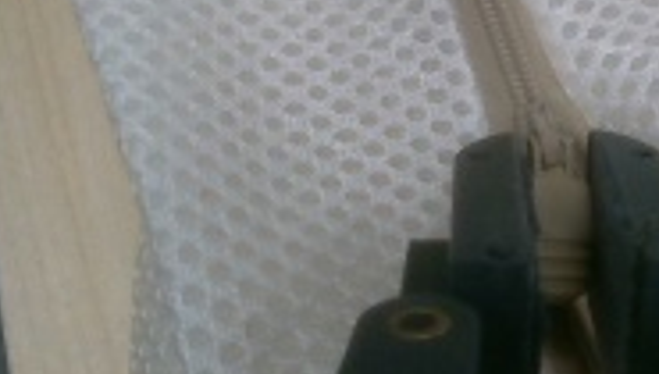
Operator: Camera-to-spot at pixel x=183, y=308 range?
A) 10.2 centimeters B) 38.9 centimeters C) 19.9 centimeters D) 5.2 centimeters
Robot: A
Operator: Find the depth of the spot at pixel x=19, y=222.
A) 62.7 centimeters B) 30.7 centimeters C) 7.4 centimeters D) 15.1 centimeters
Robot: D
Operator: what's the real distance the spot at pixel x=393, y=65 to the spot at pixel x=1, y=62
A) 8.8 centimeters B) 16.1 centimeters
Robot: A
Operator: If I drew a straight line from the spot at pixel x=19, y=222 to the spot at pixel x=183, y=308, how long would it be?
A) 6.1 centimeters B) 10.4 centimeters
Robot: A
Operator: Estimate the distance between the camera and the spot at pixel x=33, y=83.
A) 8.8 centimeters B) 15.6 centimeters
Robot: B
